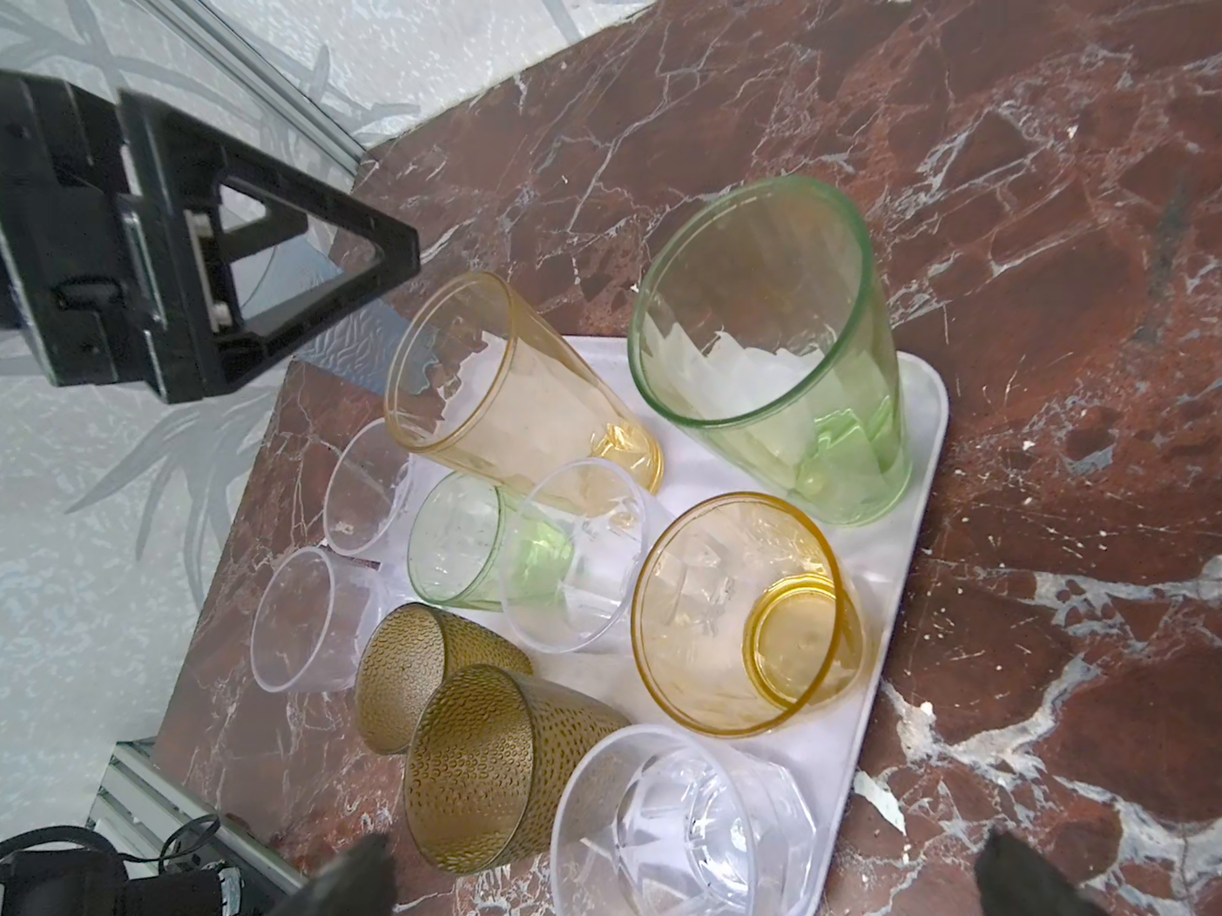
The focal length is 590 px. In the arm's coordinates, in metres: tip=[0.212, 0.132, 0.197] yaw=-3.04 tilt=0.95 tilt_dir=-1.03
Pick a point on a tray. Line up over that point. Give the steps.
Tray: at (814, 745)
Spot straight below the gripper: (913, 806)
Error right in the picture ~ -0.039 m
Error up in the picture ~ 0.023 m
Picture right, in the arm's axes = (cos(yaw), sin(yaw)) = (cos(-3.04), sin(-3.04)) = (-0.995, -0.101)
Picture up, in the arm's axes = (-sin(yaw), cos(yaw)) = (0.101, -0.995)
Move = error right * picture right + error up * picture up = -0.039 * (-0.995, -0.101) + 0.023 * (0.101, -0.995) = (0.041, -0.019) m
Target = tip + move = (0.212, 0.132) + (0.041, -0.019) = (0.253, 0.113) m
Distance to move = sqrt(0.041**2 + (-0.019)**2) = 0.045 m
Lined up before the move (within 0.02 m)? 0.045 >= 0.02, so no
